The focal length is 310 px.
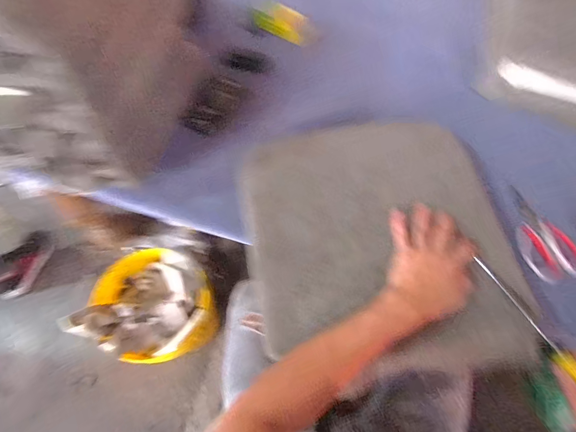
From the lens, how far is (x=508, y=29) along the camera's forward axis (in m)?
1.186

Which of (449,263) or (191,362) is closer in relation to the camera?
(449,263)

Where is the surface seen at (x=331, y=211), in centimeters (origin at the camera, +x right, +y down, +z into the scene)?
(7.4, -0.8, 53.5)

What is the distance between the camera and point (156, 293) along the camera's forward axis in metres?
1.002

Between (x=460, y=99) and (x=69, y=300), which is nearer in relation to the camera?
(x=460, y=99)

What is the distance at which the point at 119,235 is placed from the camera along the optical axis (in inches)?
51.27

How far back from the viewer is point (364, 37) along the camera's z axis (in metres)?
0.921

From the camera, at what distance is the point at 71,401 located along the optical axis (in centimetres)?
110.9

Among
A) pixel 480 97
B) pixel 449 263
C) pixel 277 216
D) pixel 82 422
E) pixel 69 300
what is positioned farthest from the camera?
pixel 69 300

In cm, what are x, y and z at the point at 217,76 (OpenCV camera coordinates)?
(-15.4, -30.6, 68.7)

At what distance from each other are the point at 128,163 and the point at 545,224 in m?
0.783

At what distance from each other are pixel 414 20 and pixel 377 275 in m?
0.705

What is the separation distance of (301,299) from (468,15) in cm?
71.9

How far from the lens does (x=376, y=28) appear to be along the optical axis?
901 mm

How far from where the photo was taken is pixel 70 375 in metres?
1.122

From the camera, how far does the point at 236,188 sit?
0.587m

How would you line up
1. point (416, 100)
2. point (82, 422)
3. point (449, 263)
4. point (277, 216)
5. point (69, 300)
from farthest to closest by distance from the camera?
point (69, 300) > point (82, 422) > point (416, 100) > point (277, 216) > point (449, 263)

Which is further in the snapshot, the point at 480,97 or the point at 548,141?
the point at 480,97

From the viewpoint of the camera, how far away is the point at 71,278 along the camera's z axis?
1298 mm

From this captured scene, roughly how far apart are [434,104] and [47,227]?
146.0 centimetres

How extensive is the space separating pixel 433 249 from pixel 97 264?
1.352 meters

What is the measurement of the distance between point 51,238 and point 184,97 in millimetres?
1030

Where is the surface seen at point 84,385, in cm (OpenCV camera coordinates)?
(-72.6, 60.2, 111.5)
